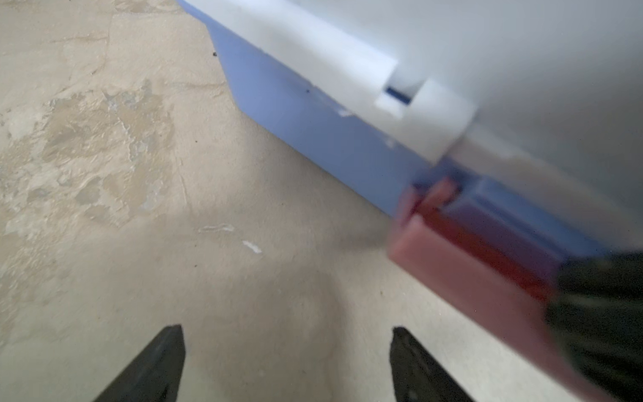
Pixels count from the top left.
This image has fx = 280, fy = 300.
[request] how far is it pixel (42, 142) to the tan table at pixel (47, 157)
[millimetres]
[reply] About 11 mm
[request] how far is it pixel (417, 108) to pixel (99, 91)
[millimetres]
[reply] About 181 mm
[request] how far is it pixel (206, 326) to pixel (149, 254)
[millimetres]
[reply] About 42 mm
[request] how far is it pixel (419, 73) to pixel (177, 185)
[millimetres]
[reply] About 123 mm
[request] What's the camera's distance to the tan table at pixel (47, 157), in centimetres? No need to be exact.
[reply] About 14 cm
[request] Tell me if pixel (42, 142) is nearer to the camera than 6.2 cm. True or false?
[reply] False
